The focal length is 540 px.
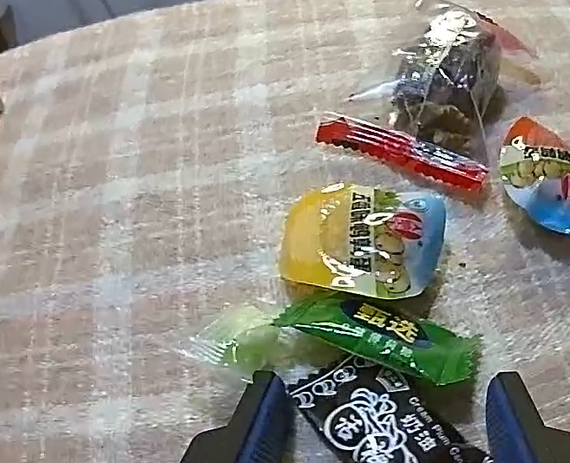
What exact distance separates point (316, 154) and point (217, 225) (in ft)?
0.134

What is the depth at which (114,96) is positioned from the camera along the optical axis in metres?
0.210

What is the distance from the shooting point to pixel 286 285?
0.146 metres

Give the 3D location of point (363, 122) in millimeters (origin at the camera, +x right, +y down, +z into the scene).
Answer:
(24, -35, 168)

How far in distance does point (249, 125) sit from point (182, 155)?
0.085 feet

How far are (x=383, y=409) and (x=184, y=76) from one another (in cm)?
15.5

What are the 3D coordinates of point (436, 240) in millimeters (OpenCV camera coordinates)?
(39, 2, 134)

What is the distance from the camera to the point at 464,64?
0.514ft

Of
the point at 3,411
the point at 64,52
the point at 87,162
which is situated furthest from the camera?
the point at 64,52

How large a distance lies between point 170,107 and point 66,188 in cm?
5.0

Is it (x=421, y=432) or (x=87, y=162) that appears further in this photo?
(x=87, y=162)

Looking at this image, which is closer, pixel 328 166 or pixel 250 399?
pixel 250 399

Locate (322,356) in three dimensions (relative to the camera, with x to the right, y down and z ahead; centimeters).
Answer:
(0.9, 3.0, 12.7)

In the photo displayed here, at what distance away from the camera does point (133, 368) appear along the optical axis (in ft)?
0.451

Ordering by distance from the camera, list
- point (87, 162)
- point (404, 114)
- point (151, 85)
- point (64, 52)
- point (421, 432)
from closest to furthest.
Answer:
point (421, 432) → point (404, 114) → point (87, 162) → point (151, 85) → point (64, 52)

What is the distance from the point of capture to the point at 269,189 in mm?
168

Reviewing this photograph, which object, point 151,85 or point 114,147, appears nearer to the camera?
point 114,147

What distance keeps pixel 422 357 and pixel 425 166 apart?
64 millimetres

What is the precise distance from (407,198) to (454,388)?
0.052 metres

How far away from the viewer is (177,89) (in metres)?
0.206

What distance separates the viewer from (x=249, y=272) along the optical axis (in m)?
0.151

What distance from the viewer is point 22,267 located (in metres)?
0.164

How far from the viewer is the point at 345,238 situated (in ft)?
0.438
